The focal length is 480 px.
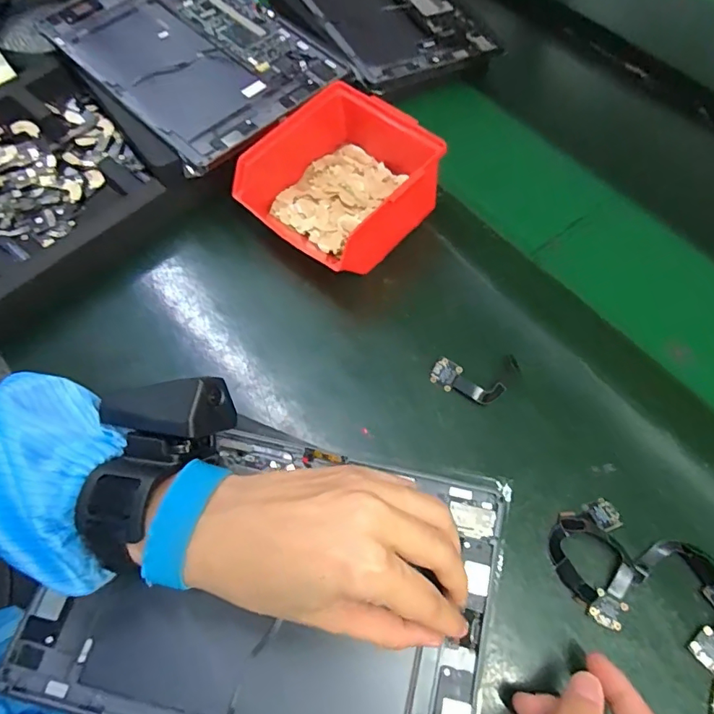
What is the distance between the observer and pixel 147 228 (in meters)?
0.427

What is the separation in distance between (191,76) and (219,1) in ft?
0.324

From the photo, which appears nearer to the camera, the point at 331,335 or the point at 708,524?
the point at 708,524

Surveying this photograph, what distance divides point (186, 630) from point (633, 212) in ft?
1.518

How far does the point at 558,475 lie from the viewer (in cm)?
32.4

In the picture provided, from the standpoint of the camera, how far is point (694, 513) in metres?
0.304

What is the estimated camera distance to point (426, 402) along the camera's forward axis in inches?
14.17

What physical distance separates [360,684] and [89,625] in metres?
0.166

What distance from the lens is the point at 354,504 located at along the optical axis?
0.715 feet

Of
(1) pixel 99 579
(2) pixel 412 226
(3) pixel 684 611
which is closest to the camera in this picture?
(1) pixel 99 579

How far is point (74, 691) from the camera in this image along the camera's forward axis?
0.866 ft

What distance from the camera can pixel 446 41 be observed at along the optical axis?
534 millimetres

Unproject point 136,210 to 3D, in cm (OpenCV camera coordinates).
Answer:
(-17.9, -11.8, 42.5)

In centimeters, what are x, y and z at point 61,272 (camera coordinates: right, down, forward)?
(-22.5, -6.3, 40.1)

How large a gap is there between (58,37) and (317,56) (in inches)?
9.54

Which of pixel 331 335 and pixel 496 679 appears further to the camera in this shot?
pixel 331 335

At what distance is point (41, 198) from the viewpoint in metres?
0.452

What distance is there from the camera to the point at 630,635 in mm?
270

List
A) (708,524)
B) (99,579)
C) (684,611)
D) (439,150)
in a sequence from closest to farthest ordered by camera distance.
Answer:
(99,579) → (684,611) → (708,524) → (439,150)

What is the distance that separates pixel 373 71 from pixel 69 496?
462 millimetres

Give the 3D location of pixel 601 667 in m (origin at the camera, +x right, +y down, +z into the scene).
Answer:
(0.134, 0.169, 0.241)

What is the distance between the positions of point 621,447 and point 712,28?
84.8cm
